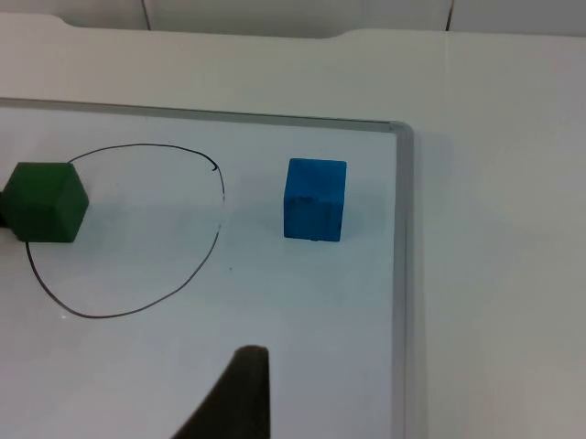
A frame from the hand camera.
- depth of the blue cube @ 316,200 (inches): 17.5
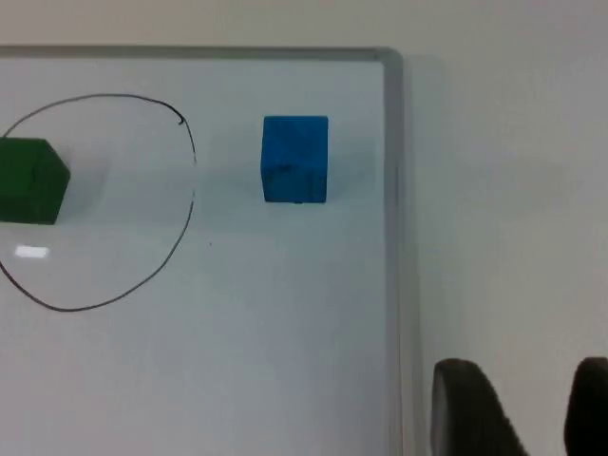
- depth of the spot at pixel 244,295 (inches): 16.7
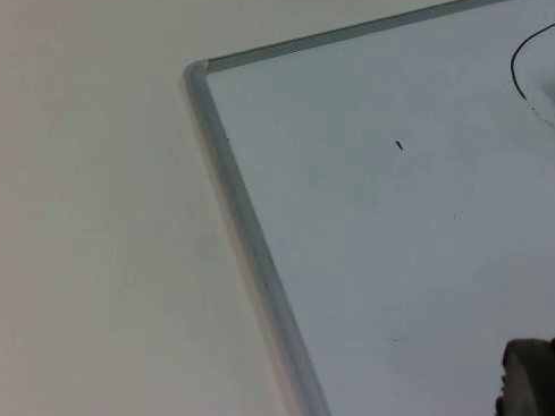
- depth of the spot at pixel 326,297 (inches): 17.2
